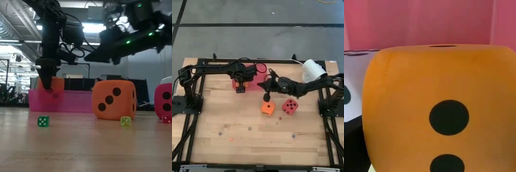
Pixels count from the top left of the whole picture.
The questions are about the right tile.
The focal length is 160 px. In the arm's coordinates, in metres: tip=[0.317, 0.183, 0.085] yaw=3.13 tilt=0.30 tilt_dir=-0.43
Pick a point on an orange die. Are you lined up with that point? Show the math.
Orange die: pixel (447, 95)
Spot straight below the gripper: (439, 114)
Gap right in the image ≈ 0.011 m
Gap up in the image ≈ 0.025 m
Image right, in the arm's axes = (cos(yaw), sin(yaw)) = (cos(3.13), sin(3.13)) = (-1.000, 0.012)
Image up, in the arm's axes = (-sin(yaw), cos(yaw)) = (-0.012, -1.000)
Move = gap right × image right + gap up × image up = 0.011 × (-1.000, 0.012) + 0.025 × (-0.012, -1.000) = (-0.011, -0.025) m
New position = tip + move = (0.317, 0.183) + (-0.011, -0.025) = (0.306, 0.158) m
Length of the move = √((-0.011)² + (-0.025)²) = 0.027 m
Lined up (within 0.02 m)? 0.027 ≥ 0.02, so no
